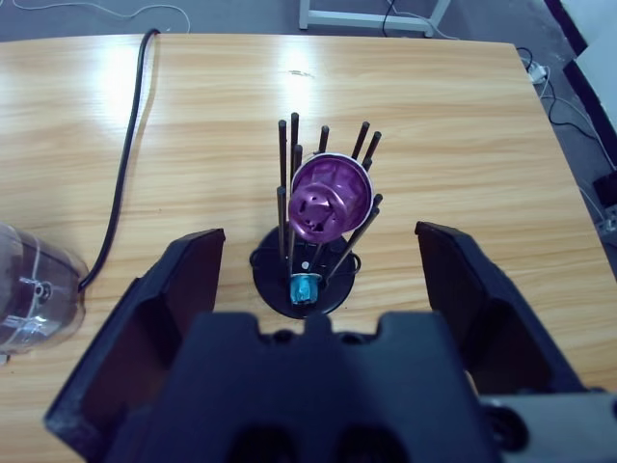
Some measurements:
For the teal capsule at (304, 286) and the spot at (517, 180), which is farther from the camera?
[A] the teal capsule at (304, 286)
[B] the spot at (517, 180)

[B] the spot at (517, 180)

Which one is closer up, the spot at (383, 311) or the spot at (462, 68)?
[A] the spot at (383, 311)
[B] the spot at (462, 68)

[A] the spot at (383, 311)

What's the distance from my viewpoint to the spot at (11, 360)?
[A] 254 millimetres
[B] 132 millimetres
[C] 486 millimetres

[A] 254 millimetres

